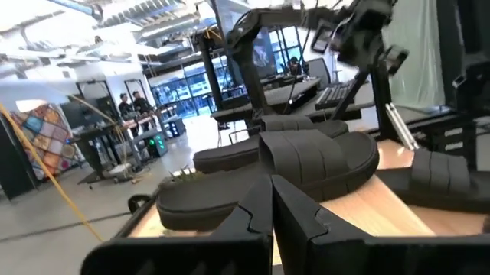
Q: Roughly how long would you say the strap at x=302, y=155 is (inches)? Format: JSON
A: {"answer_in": 4.0}
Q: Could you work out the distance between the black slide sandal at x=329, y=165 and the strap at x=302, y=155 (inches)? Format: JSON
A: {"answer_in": 1.2}
